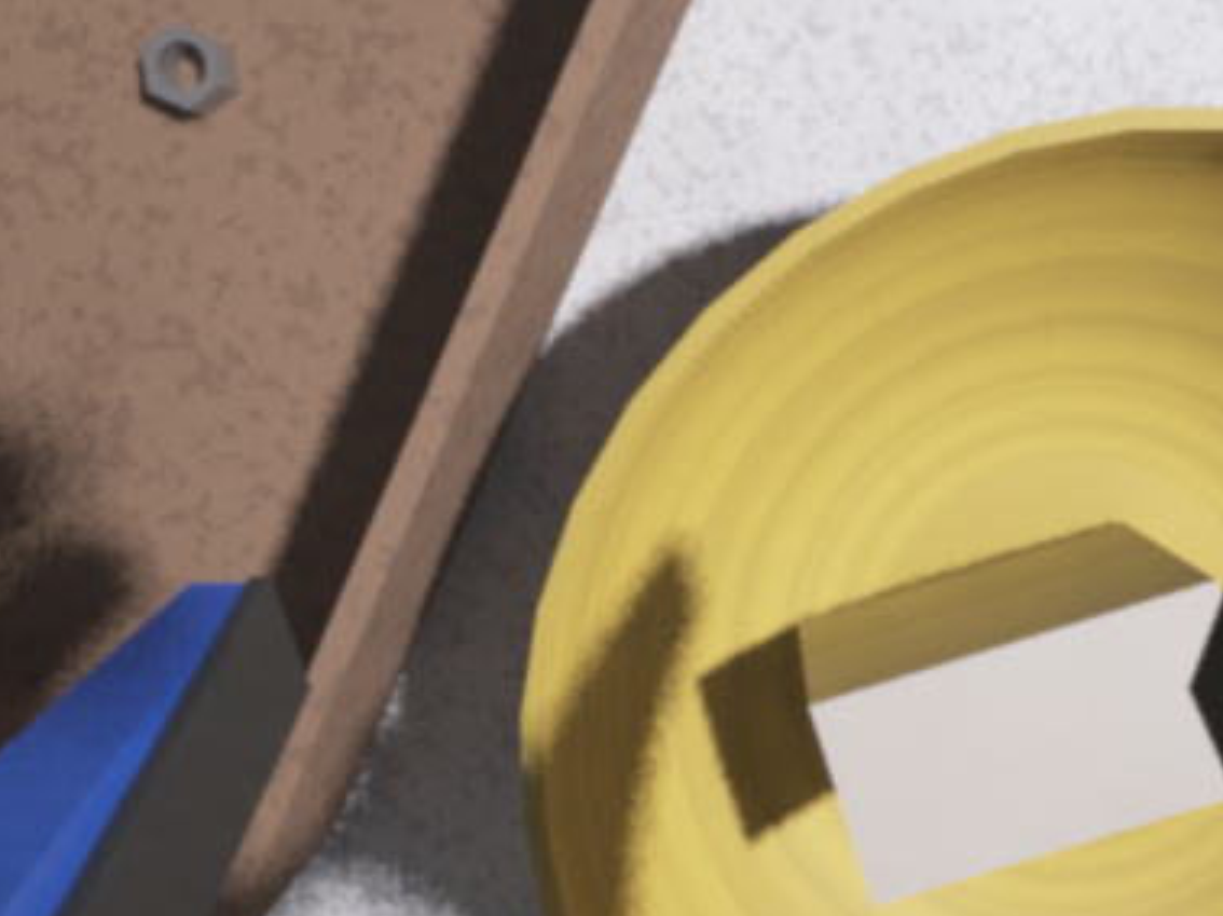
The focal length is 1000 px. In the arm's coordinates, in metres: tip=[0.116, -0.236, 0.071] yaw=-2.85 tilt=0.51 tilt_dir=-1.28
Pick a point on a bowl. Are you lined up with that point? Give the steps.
Bowl: pixel (1011, 415)
Going straight down, the gripper lands at: (752, 470)
Error right in the image ≈ 0.048 m
Error up in the image ≈ 0.007 m
Image right, in the arm's axes = (cos(yaw), sin(yaw)) = (cos(-2.85), sin(-2.85)) = (-0.958, -0.287)
Image up, in the arm's axes = (-sin(yaw), cos(yaw)) = (0.287, -0.958)
Move = error right * image right + error up * image up = 0.048 * (-0.958, -0.287) + 0.007 * (0.287, -0.958) = (-0.044, -0.020) m
New position = tip + move = (0.116, -0.236) + (-0.044, -0.020) = (0.072, -0.256) m
Length of the move = sqrt((-0.044)^2 + (-0.020)^2) = 0.048 m
Lined up (within 0.02 m)? 0.048 >= 0.02, so no
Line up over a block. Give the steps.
Block: pixel (1014, 707)
Going straight down, the gripper lands at: (752, 470)
Error right in the image ≈ 0.040 m
Error up in the image ≈ -0.032 m
Image right, in the arm's axes = (cos(yaw), sin(yaw)) = (cos(-2.85), sin(-2.85)) = (-0.958, -0.287)
Image up, in the arm's axes = (-sin(yaw), cos(yaw)) = (0.287, -0.958)
Move = error right * image right + error up * image up = 0.040 * (-0.958, -0.287) + (-0.032) * (0.287, -0.958) = (-0.048, 0.019) m
New position = tip + move = (0.116, -0.236) + (-0.048, 0.019) = (0.068, -0.217) m
Length of the move = sqrt((-0.048)^2 + 0.019^2) = 0.052 m
Lined up to begin with (within 0.02 m)? 0.052 >= 0.02, so no
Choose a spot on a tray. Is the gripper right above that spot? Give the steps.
Tray: pixel (289, 224)
Going straight down, the gripper lands at: (752, 470)
Error right in the image ≈ -0.084 m
Error up in the image ≈ 0.042 m
Image right, in the arm's axes = (cos(yaw), sin(yaw)) = (cos(-2.85), sin(-2.85)) = (-0.958, -0.287)
Image up, in the arm's axes = (-sin(yaw), cos(yaw)) = (0.287, -0.958)
Move = error right * image right + error up * image up = -0.084 * (-0.958, -0.287) + 0.042 * (0.287, -0.958) = (0.093, -0.016) m
New position = tip + move = (0.116, -0.236) + (0.093, -0.016) = (0.209, -0.252) m
Length of the move = sqrt(0.093^2 + (-0.016)^2) = 0.094 m
Lined up (within 0.02 m)? 0.094 >= 0.02, so no
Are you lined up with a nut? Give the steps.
Nut: pixel (169, 59)
Going straight down, the gripper lands at: (752, 470)
Error right in the image ≈ -0.102 m
Error up in the image ≈ 0.070 m
Image right, in the arm's axes = (cos(yaw), sin(yaw)) = (cos(-2.85), sin(-2.85)) = (-0.958, -0.287)
Image up, in the arm's axes = (-sin(yaw), cos(yaw)) = (0.287, -0.958)
Move = error right * image right + error up * image up = -0.102 * (-0.958, -0.287) + 0.070 * (0.287, -0.958) = (0.118, -0.038) m
New position = tip + move = (0.116, -0.236) + (0.118, -0.038) = (0.234, -0.274) m
Length of the move = sqrt(0.118^2 + (-0.038)^2) = 0.124 m
Lined up (within 0.02 m)? 0.124 >= 0.02, so no
